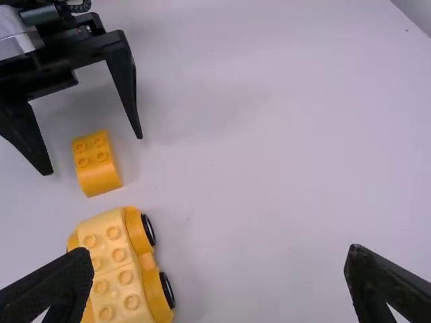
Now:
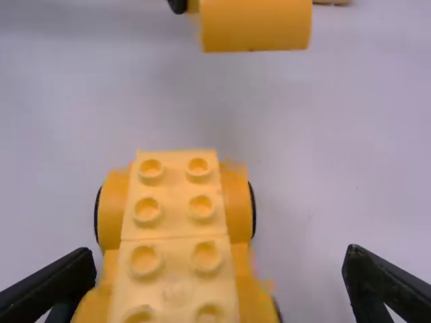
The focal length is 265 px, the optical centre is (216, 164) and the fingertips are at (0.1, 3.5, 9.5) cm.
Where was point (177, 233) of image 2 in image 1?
[110, 269]
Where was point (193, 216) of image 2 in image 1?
[115, 259]
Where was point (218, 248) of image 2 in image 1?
[129, 270]
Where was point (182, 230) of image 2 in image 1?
[112, 267]
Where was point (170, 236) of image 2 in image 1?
[107, 271]
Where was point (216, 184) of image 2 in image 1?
[123, 236]
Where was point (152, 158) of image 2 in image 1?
[87, 235]
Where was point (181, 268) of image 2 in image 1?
[115, 284]
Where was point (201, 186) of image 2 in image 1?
[116, 240]
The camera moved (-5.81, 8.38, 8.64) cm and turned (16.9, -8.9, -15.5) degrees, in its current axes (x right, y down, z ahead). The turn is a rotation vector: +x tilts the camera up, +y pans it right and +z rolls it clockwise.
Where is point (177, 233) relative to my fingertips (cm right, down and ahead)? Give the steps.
Match in image 1: (110, 269)
Lens distortion: small
Corrected for the turn = (110, 269) rotated by (-16.9, 8.9, 15.5) degrees = (105, 331)
Shift in y = 331 - 233 = 98 px
Pixels from centre = 331 - 164 = 167 px
Depth = (focal length × move down - pixels from centre × move ahead) / shift = (265 × 8.38 - 167 × 8.64) / 98 = (2220.7 - 1442.88) / 98 = 777.82 / 98 = 7.9 cm
Right of the camera = (x - centre x) × depth / focal length = (177 - 216) × 7.9 / 265 = -1.2 cm
Down from the camera = (y - centre y) × depth / focal length = (233 - 164) × 7.9 / 265 = 2.1 cm
Offset = (right, down, depth) - fingertips = (-1.2, 2.1, 7.9) - (0.1, 3.5, 9.5) = (-1.3, -1.4, -1.6) cm
Between the fingers? no
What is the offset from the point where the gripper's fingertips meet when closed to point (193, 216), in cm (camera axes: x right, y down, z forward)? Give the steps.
Match in image 1: (115, 259)
Lens distortion: small
Corrected for the turn = (115, 259) rotated by (-16.9, 8.9, 15.5) degrees = (114, 321)
Shift in y = 321 - 216 = 105 px
Pixels from centre = 321 - 164 = 157 px
Depth = (focal length × move down - pixels from centre × move ahead) / shift = (265 × 8.38 - 157 × 8.64) / 105 = (2220.7 - 1356.48) / 105 = 864.22 / 105 = 8.2 cm
Right of the camera = (x - centre x) × depth / focal length = (193 - 216) × 8.2 / 265 = -0.7 cm
Down from the camera = (y - centre y) × depth / focal length = (216 - 164) × 8.2 / 265 = 1.6 cm
Offset = (right, down, depth) - fingertips = (-0.7, 1.6, 8.2) - (0.1, 3.5, 9.5) = (-0.8, -1.9, -1.3) cm
Between the fingers? no
